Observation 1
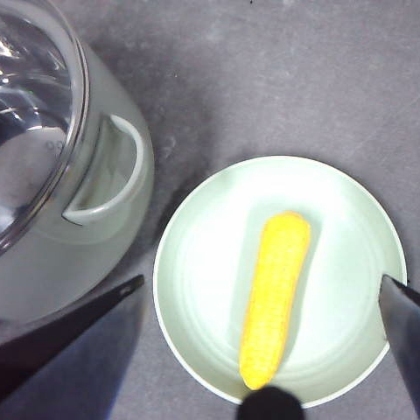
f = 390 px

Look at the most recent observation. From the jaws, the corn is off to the right as seen in the photo.
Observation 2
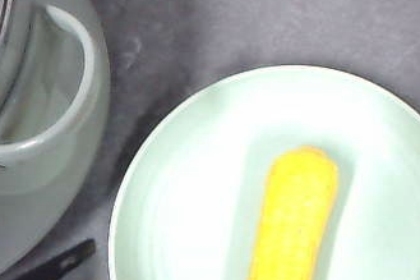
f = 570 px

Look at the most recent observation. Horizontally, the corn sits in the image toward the right.
